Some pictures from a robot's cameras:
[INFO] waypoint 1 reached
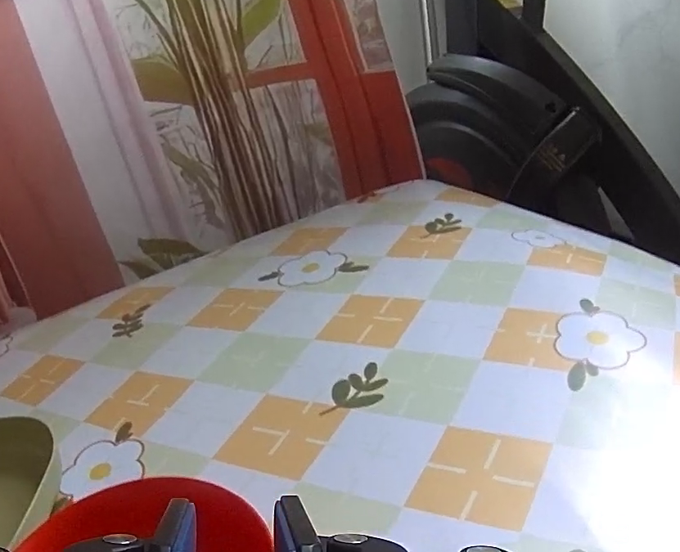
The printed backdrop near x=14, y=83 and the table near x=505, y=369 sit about 0.547 m from each other.
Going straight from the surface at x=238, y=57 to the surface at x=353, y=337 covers 0.409 m.
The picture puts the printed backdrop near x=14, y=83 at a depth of 0.557 m.
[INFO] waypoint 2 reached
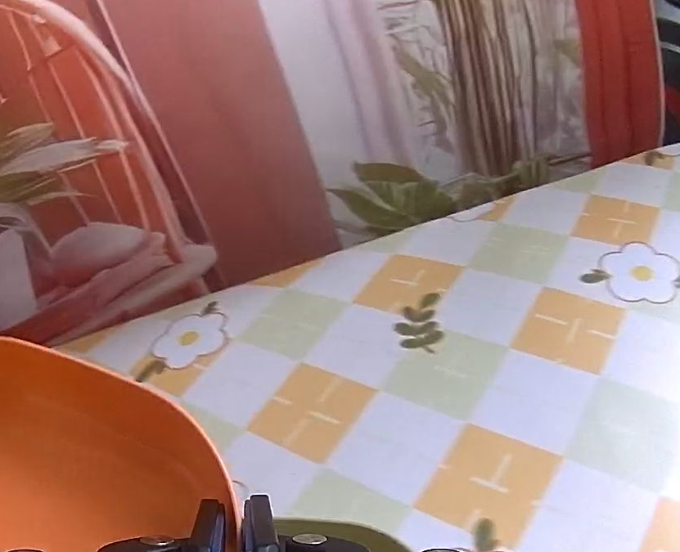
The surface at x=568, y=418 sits 0.305 m from the camera.
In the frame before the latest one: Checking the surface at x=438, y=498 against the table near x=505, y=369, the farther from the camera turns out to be the table near x=505, y=369.
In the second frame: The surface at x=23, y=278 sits 0.502 m from the camera.
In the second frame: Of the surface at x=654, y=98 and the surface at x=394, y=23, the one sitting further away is the surface at x=654, y=98.
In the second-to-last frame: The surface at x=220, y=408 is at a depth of 0.357 m.
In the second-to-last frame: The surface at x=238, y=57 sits 0.660 m from the camera.
